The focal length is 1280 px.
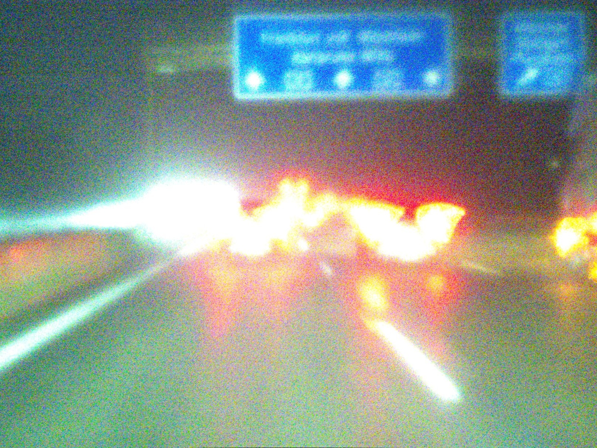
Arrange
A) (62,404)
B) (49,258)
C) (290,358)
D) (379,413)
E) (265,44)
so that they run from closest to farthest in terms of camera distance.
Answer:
(379,413) < (62,404) < (290,358) < (49,258) < (265,44)

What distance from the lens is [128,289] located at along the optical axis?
22.2 meters

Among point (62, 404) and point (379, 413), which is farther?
point (62, 404)

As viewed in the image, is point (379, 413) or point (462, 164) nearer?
point (379, 413)

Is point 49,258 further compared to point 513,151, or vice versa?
point 513,151

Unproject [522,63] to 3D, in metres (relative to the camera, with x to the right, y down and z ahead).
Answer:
(9.42, -6.71, 53.97)

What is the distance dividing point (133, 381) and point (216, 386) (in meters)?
0.83

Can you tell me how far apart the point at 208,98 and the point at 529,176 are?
14.0 m

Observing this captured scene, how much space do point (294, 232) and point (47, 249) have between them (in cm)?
966

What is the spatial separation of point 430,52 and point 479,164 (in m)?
5.16

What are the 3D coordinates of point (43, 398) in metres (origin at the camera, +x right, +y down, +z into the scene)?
(-1.98, 1.35, 9.93)

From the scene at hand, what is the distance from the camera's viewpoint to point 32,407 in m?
9.41

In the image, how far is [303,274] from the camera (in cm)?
2982

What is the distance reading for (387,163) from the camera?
54.2 meters

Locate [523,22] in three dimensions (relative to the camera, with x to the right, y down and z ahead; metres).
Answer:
(9.48, -8.44, 53.91)

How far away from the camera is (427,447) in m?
7.91

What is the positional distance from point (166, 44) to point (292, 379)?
44.2 meters

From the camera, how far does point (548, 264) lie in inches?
2141

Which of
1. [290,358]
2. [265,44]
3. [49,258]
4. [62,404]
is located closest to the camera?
[62,404]

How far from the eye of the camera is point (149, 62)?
5393cm

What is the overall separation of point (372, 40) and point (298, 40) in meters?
3.15

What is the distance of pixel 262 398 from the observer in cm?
995

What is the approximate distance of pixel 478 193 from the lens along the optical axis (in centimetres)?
5387
